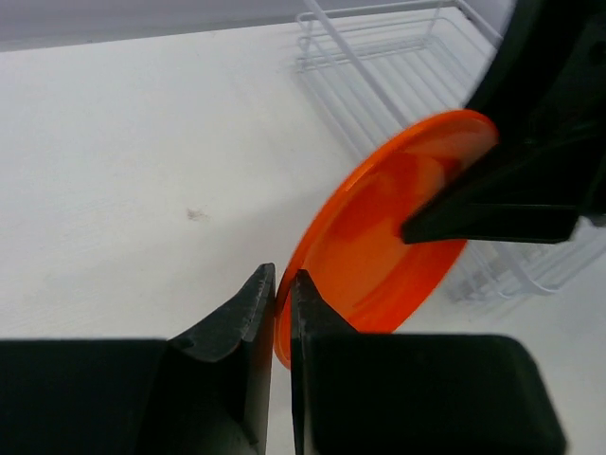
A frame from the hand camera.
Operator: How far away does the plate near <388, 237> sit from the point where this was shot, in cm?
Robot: 19.7 cm
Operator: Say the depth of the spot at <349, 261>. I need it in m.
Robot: 0.188 m
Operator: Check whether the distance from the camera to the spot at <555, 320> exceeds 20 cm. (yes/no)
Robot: Yes
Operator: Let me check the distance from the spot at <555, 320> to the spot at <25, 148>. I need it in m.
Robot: 0.587 m
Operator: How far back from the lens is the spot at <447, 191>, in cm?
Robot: 17.5 cm
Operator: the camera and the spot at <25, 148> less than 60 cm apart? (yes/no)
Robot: Yes
